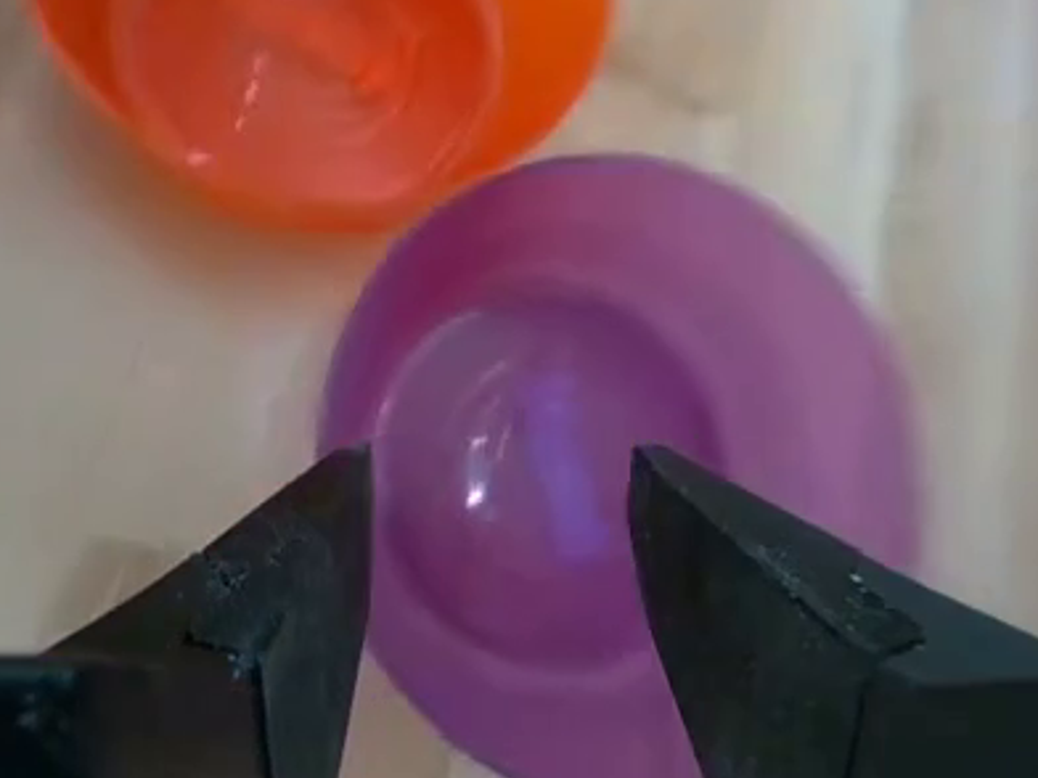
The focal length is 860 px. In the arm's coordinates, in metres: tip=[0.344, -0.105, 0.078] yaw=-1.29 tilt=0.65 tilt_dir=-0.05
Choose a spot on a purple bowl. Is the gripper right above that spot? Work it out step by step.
Purple bowl: pixel (634, 419)
Going straight down, the gripper lands at: (400, 510)
Offset right in the picture ≈ 0.053 m
Offset up in the picture ≈ 0.020 m
Picture right, in the arm's axes = (cos(yaw), sin(yaw)) = (cos(-1.29), sin(-1.29)) = (0.277, -0.961)
Picture up, in the arm's axes = (-sin(yaw), cos(yaw)) = (0.961, 0.277)
Move = offset right × picture right + offset up × picture up = 0.053 × (0.277, -0.961) + 0.020 × (0.961, 0.277) = (0.034, -0.045) m
New position = tip + move = (0.344, -0.105) + (0.034, -0.045) = (0.378, -0.150) m
Length of the move = √(0.034² + (-0.045)²) = 0.056 m
Lined up (within 0.02 m)? 0.056 ≥ 0.02, so no
